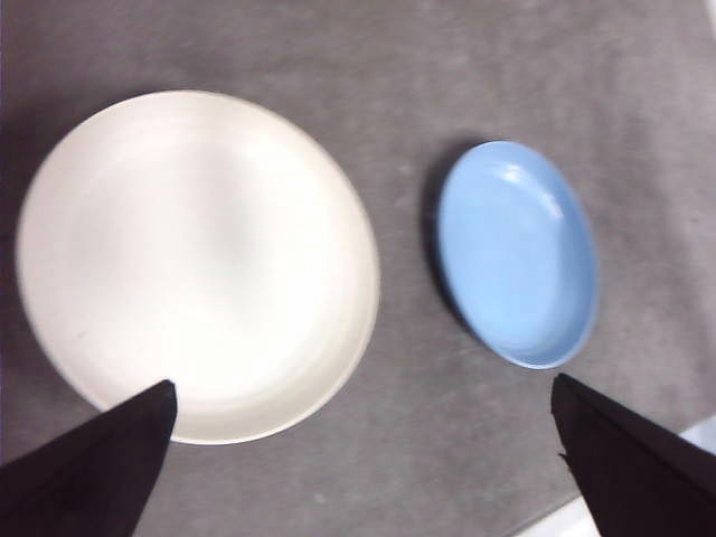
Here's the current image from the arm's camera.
depth at the white plate at (x=196, y=263): 31 cm
the desk at (x=402, y=66) observed depth: 44 cm
the point at (x=470, y=404) depth value: 41 cm
the blue plate at (x=517, y=256) depth: 47 cm
true distance the point at (x=227, y=111) to the white plate at (x=196, y=263): 10 cm
the point at (x=492, y=26) / the blue plate at (x=517, y=256) distance: 25 cm
